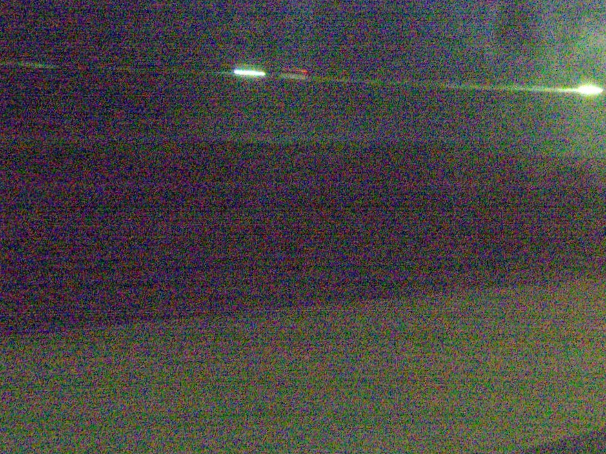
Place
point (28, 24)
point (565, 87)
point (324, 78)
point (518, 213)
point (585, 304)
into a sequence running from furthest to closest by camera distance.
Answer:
point (565, 87) → point (324, 78) → point (28, 24) → point (518, 213) → point (585, 304)

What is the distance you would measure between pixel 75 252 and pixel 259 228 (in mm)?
972

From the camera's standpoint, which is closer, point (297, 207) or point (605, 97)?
point (297, 207)

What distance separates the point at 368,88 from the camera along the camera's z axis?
49.2m

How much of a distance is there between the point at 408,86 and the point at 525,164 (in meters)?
45.9

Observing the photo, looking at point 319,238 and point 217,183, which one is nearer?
point 319,238

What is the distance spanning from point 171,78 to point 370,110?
1632 centimetres

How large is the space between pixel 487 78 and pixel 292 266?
52.4 meters

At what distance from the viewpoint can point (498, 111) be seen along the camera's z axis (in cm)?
4949

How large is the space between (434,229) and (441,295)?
0.85m

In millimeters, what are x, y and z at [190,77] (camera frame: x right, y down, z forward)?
(-6721, -8591, 38166)

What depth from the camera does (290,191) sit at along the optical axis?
14.3 feet

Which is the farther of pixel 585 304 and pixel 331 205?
pixel 331 205

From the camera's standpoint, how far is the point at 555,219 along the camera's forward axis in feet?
15.5

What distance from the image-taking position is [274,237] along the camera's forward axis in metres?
3.65

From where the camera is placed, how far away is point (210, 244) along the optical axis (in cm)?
356

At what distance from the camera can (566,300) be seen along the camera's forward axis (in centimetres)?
387

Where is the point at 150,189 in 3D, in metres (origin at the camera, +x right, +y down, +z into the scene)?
(-0.90, -0.22, 3.90)

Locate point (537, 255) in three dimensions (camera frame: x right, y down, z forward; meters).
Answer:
(1.55, 0.19, 4.11)

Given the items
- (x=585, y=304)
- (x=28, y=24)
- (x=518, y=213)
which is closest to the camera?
(x=585, y=304)

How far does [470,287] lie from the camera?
354cm

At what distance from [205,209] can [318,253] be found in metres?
0.76

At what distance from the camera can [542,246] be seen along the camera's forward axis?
4283 millimetres
